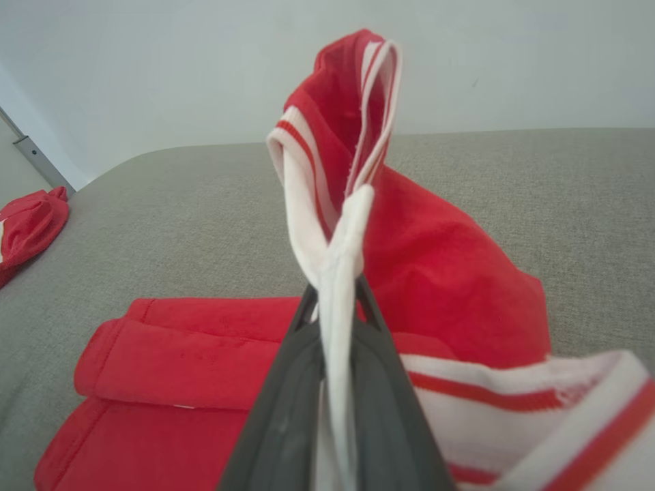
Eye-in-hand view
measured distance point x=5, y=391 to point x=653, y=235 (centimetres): 40.2
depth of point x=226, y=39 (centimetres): 58.3
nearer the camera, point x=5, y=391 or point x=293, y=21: point x=5, y=391
